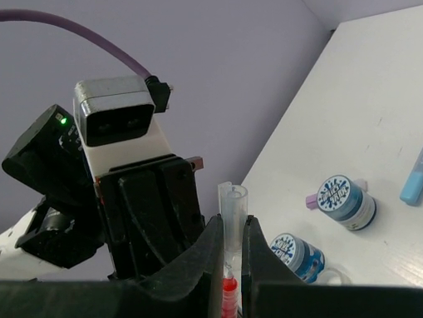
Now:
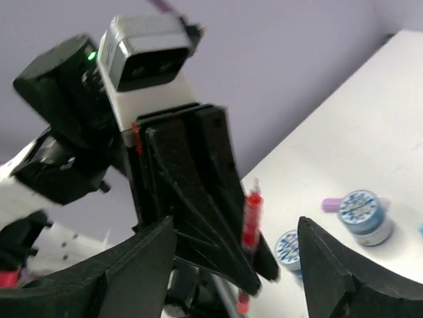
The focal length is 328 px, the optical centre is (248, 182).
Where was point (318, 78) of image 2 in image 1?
[277, 88]
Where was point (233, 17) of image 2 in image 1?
[179, 54]
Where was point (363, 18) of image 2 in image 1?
[302, 22]
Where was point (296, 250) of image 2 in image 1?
[286, 252]
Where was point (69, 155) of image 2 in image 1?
moved
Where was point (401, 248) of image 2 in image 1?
[389, 222]
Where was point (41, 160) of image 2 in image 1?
moved
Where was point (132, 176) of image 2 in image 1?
moved
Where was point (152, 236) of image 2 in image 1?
on the gripper
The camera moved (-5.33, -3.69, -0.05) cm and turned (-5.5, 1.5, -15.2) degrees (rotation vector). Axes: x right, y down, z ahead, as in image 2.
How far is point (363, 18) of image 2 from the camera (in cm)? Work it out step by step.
Same point in image 1: (302, 22)
Lens distortion: small
With the camera's turn undone = (302, 22) rotated by (5.5, -1.5, 15.2) degrees = (342, 2)
Shift in x = 342 - 363 = -21 px
Pixels from centre = 342 - 248 = 94 px
Depth = (focal length * move right - pixels from centre * move ahead) / shift = (328 * (-5.33) - 94 * (-0.05)) / (-21) = (-1748.24 - (-4.7)) / (-21) = -1743.54 / (-21) = 83.0 cm
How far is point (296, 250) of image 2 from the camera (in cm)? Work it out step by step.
Same point in image 1: (286, 252)
Lens distortion: small
With the camera's turn undone = (286, 252) rotated by (5.5, -1.5, 15.2) degrees = (262, 226)
Shift in x = 262 - 296 = -34 px
Pixels from centre = 262 - 248 = 14 px
Depth = (focal length * move right - pixels from centre * move ahead) / shift = (328 * (-5.33) - 14 * (-0.05)) / (-34) = (-1748.24 - (-0.7)) / (-34) = -1747.54 / (-34) = 51.4 cm
